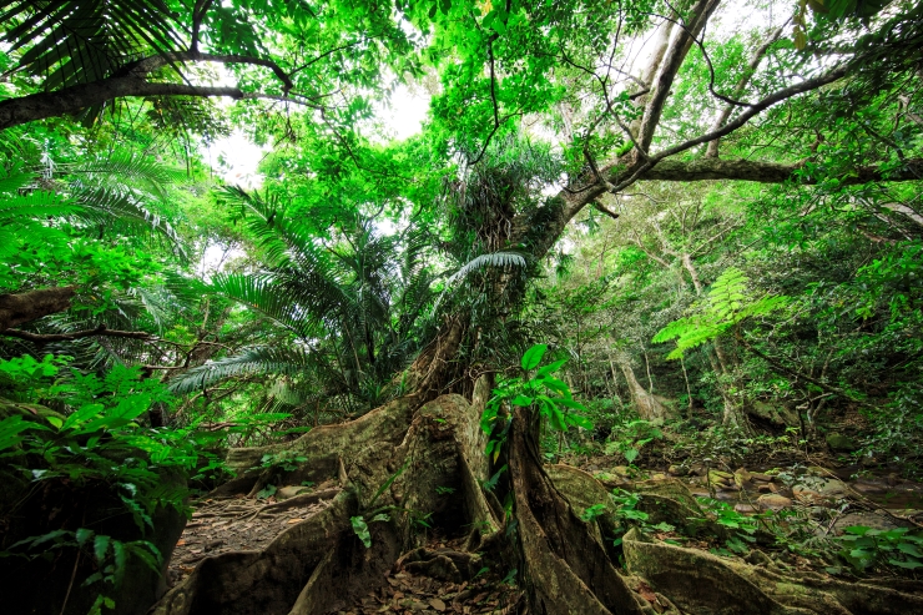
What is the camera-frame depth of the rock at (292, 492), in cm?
358.9
